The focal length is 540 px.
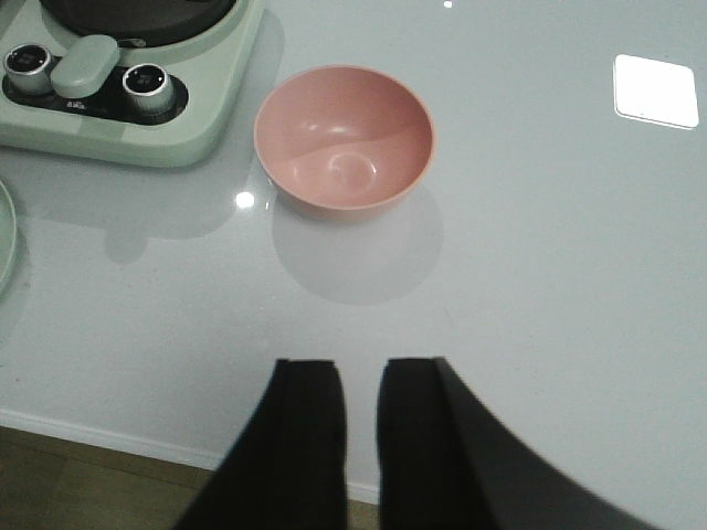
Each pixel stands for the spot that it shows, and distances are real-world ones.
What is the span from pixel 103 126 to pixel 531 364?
1.141 feet

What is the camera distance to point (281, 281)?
0.408 meters

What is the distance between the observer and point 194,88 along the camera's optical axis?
409 mm

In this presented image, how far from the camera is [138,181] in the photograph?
1.442ft

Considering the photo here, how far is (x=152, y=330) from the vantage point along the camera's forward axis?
38.4 centimetres

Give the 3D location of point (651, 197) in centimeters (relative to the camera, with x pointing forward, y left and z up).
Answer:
(46.4, -25.5, 4.7)

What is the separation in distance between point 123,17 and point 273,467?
1.487ft

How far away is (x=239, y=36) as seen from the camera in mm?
438

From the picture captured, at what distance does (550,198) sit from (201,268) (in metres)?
0.289

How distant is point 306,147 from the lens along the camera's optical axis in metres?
0.445

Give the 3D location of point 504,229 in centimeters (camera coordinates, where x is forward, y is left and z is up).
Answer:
(44.0, -12.5, 1.9)

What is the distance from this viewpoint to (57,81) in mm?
348

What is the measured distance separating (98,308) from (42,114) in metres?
0.143

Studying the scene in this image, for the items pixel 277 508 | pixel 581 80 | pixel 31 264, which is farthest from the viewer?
pixel 581 80

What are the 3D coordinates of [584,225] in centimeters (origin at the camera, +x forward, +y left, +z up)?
(44.6, -19.2, 2.2)

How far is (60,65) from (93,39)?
35 mm

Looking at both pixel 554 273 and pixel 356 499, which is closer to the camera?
pixel 356 499

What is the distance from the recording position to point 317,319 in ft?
1.297

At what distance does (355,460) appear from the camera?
35.2 centimetres

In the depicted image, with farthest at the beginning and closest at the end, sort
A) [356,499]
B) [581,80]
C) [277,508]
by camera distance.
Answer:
1. [581,80]
2. [356,499]
3. [277,508]

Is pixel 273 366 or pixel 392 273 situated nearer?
pixel 273 366

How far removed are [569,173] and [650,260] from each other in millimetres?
95

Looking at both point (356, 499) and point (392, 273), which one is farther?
point (392, 273)
